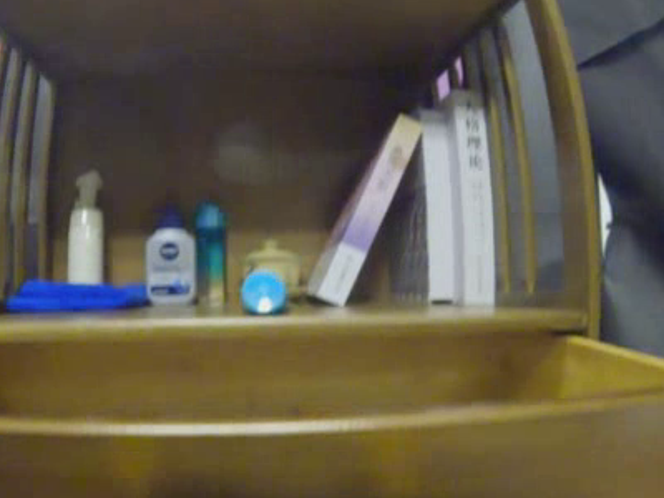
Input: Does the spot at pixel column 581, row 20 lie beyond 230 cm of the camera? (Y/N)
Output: N
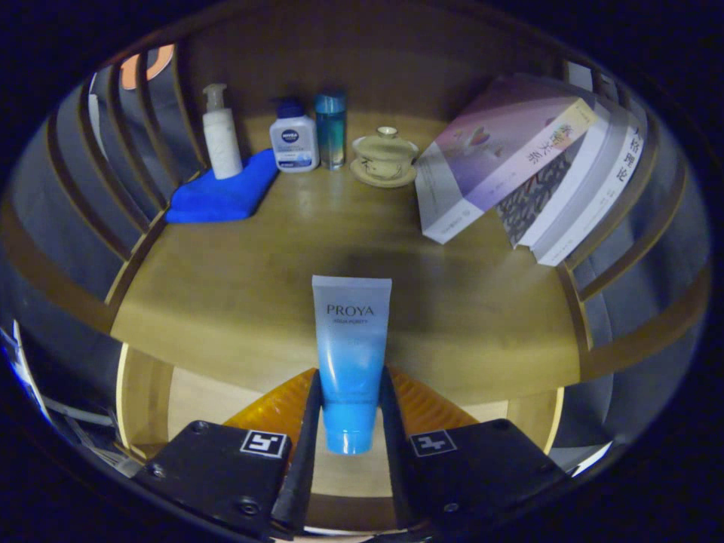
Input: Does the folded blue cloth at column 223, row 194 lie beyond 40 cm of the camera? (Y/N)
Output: N
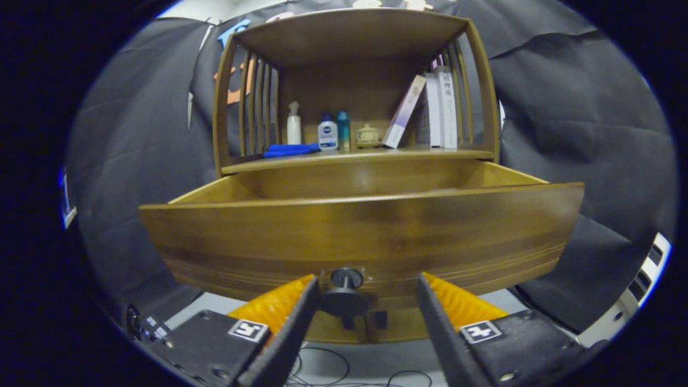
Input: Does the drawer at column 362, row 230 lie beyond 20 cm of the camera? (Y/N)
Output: N
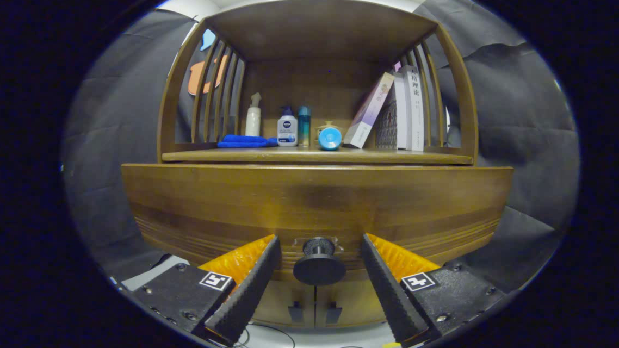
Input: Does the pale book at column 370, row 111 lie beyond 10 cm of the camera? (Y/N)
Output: Y
